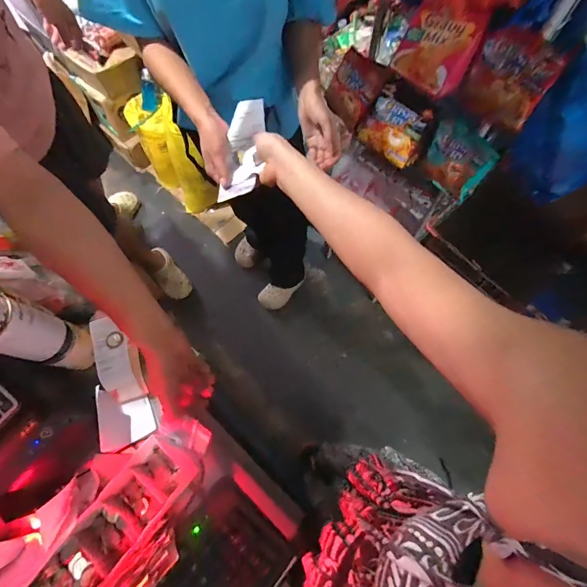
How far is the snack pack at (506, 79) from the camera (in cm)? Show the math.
Edges: (538, 33), (480, 118)
Physical size ≈ 16.9 cm
Size in pixels = √((538 - 480)² + (118 - 33)²) = 103 px
Focal length ≈ 340 px
Distance from the camera = focal length · physical size / size in pixels = 340 · 16.9 / 103 = 55.8 cm
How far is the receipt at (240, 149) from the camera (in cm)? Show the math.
Edges: (253, 99), (238, 197)
Physical size ≈ 16.5 cm
Size in pixels = √((253 - 238)² + (197 - 99)²) = 99 px
Distance from the camera = focal length · physical size / size in pixels = 340 · 16.5 / 99 = 56.7 cm
